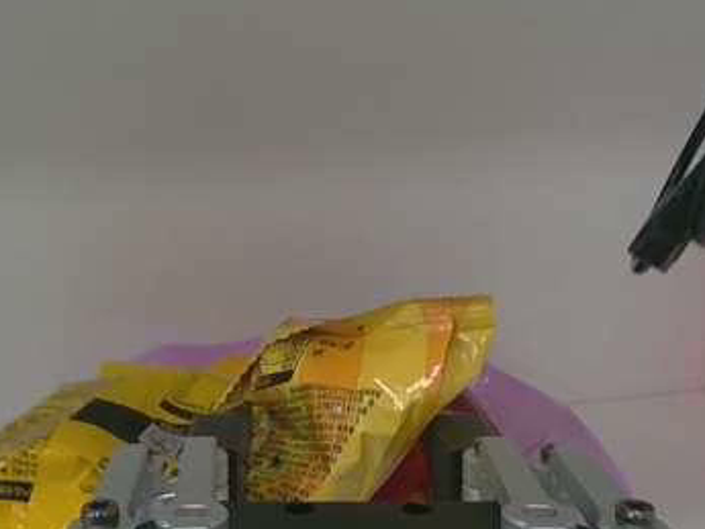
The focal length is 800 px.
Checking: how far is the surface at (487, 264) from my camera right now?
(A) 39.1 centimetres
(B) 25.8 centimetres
(A)
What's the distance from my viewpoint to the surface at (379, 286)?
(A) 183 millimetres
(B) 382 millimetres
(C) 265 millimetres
(B)
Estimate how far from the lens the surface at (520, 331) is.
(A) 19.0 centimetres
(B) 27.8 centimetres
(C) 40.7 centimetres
(C)
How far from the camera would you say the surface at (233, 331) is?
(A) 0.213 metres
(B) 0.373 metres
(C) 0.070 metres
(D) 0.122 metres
(B)
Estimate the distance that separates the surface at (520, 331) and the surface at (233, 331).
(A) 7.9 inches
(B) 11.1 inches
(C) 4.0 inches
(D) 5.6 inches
(D)
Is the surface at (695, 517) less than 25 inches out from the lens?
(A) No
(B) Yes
(B)
